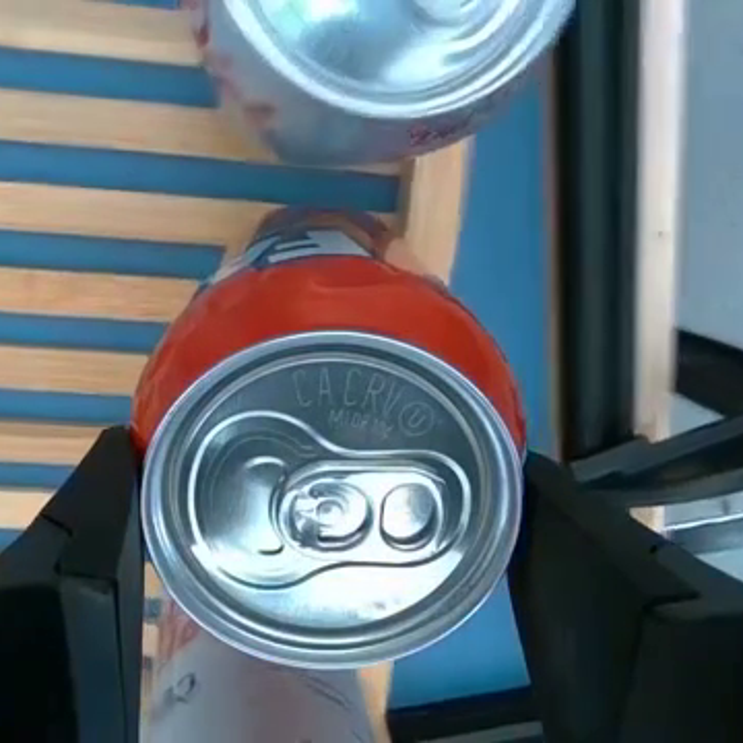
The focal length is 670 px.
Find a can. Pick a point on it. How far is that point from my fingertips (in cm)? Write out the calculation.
Where the fingertips would meet: pixel (347, 490), depth ≈ 10.9 cm
Can: pixel (331, 430), depth ≈ 9.2 cm
Forward = object depth − fingertip depth = 9.2 − 10.9 = -1.7 cm
Right of the fingertips ≈ -0.4 cm
Down from the fingertips ≈ -1.1 cm
Distance = √(forward² + right² + down²) = √((-1.7)² + (-0.4)² + (-1.1)²) = 2.1 cm
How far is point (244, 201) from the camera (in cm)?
22.0
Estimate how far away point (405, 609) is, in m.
0.097
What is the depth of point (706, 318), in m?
1.120
